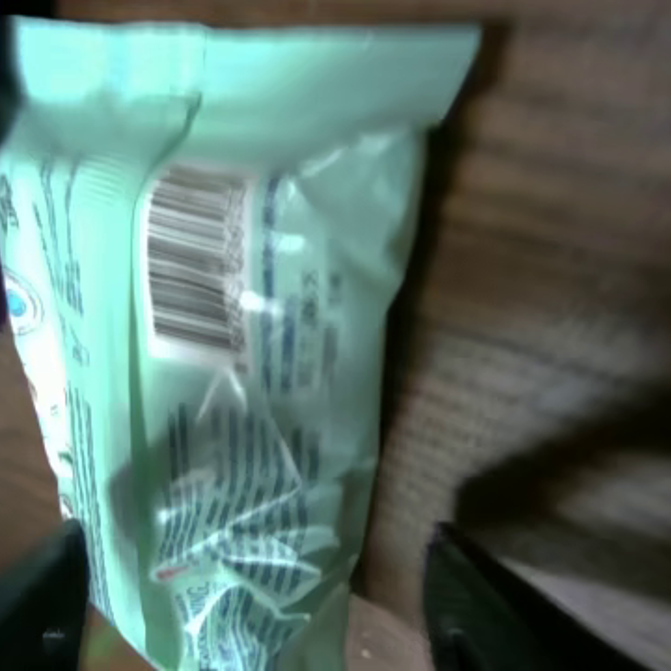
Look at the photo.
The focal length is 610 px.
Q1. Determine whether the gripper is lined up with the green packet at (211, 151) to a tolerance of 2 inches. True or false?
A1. false

